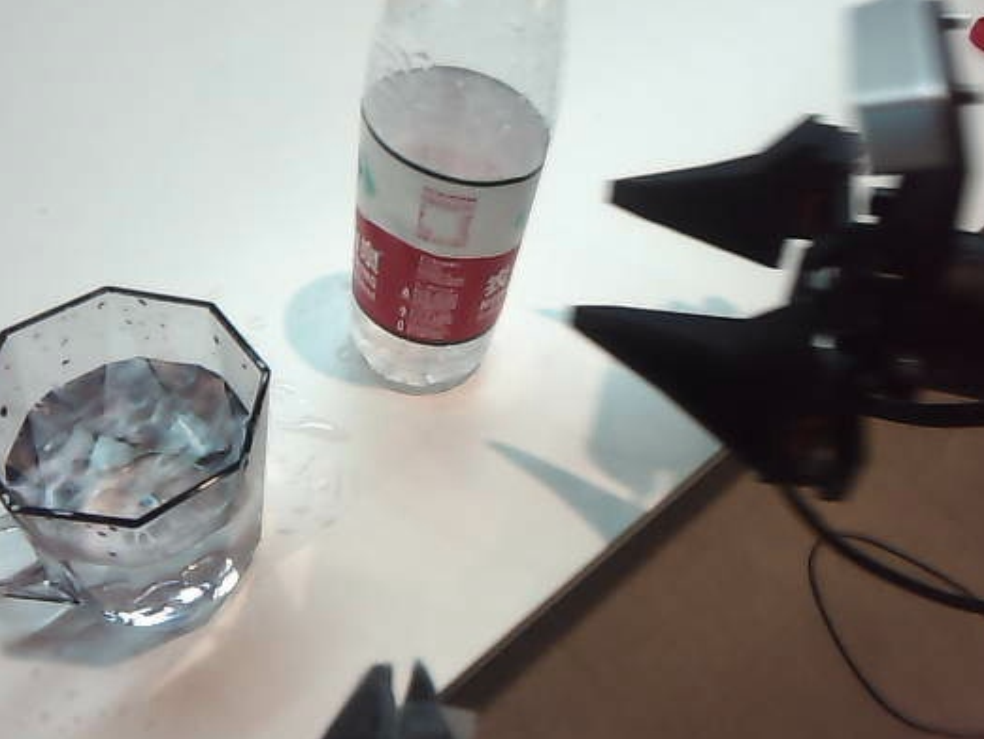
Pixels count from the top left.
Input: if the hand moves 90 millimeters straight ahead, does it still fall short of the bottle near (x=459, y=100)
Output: yes
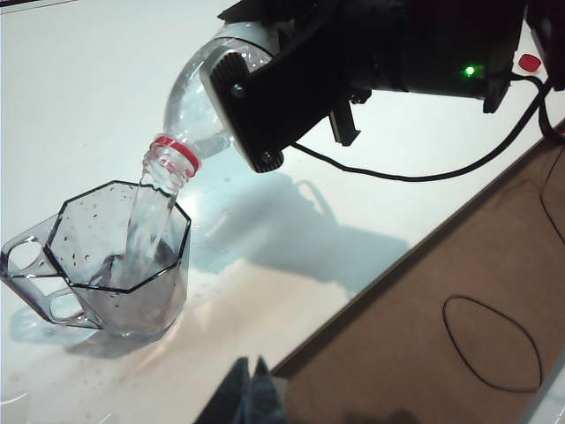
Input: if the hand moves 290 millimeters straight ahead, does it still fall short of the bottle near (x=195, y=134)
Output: no
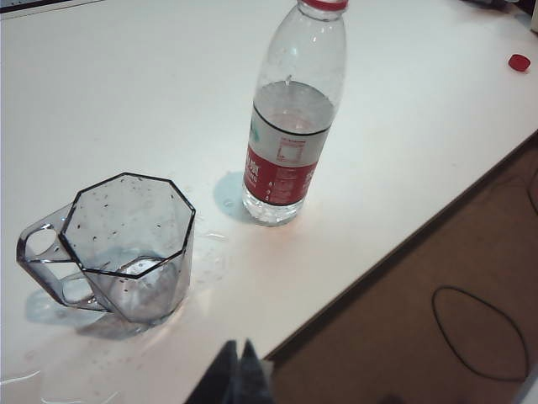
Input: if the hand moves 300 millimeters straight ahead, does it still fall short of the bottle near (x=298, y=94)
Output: no
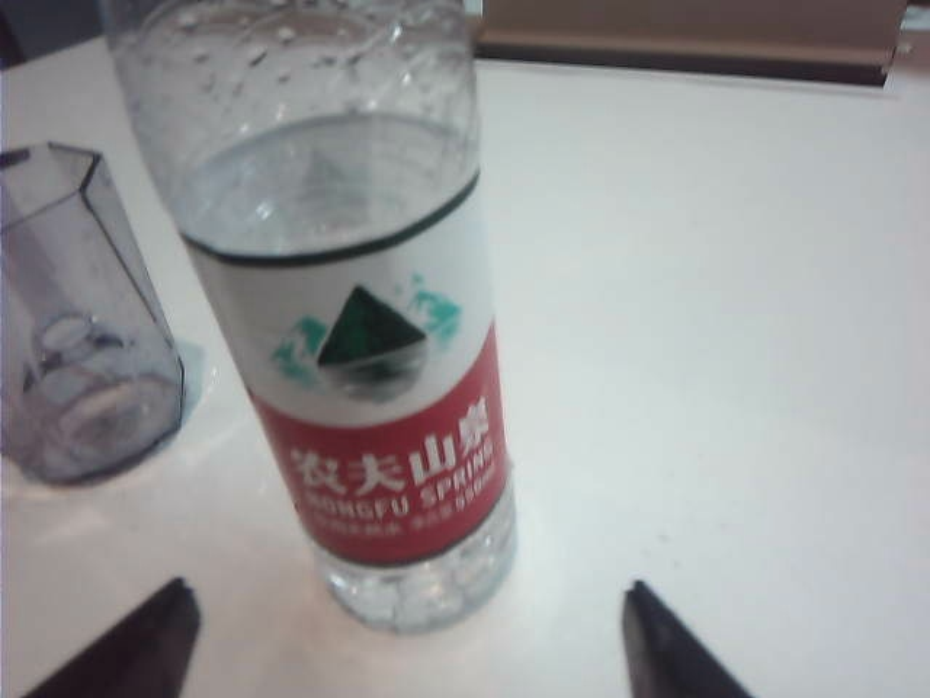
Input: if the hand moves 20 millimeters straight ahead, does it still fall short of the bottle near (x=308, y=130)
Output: yes
